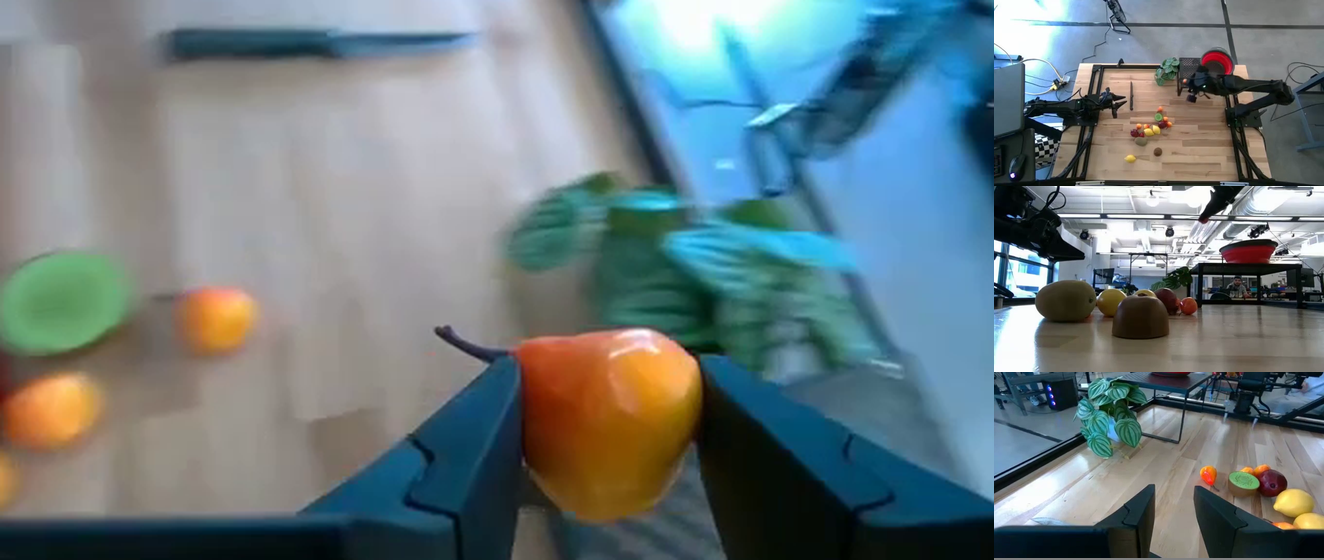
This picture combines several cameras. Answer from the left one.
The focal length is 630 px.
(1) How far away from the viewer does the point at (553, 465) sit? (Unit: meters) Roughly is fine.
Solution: 0.09
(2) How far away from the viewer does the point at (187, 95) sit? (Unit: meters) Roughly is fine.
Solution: 0.40
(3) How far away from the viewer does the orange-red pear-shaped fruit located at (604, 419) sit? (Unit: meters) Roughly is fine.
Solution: 0.09
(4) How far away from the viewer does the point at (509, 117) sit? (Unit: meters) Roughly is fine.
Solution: 0.47
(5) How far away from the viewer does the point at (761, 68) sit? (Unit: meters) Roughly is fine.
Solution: 2.07
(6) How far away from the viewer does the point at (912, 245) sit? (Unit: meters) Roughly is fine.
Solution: 1.94
